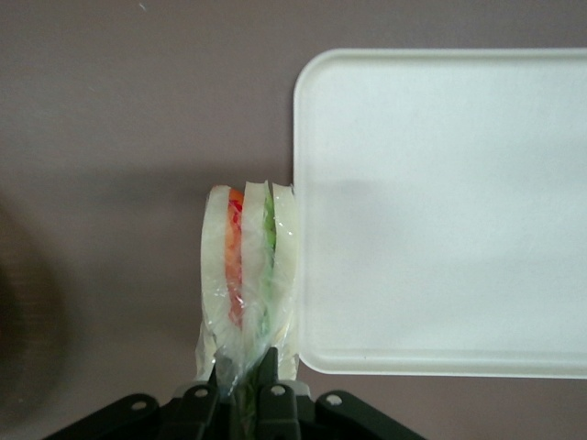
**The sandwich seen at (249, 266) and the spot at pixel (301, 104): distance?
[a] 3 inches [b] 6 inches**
[b]

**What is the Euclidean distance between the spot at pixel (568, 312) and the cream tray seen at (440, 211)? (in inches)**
6 inches

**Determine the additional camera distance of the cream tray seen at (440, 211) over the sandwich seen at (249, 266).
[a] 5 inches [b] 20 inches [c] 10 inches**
[a]

